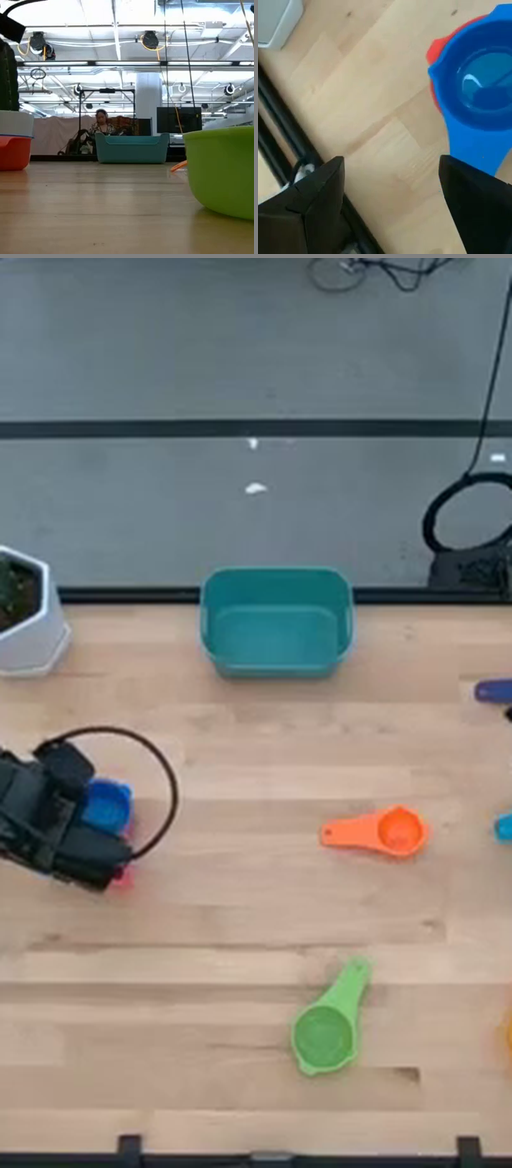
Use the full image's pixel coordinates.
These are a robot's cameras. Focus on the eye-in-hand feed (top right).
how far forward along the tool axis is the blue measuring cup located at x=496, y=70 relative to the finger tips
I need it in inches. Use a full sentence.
Depth-wise, along the approach, the blue measuring cup located at x=496, y=70 lies in front of the fingers by 3.6 inches.
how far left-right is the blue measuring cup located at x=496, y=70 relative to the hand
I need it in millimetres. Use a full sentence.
The TCP must translate sideways to align with the blue measuring cup located at x=496, y=70, by 89 millimetres to the right.
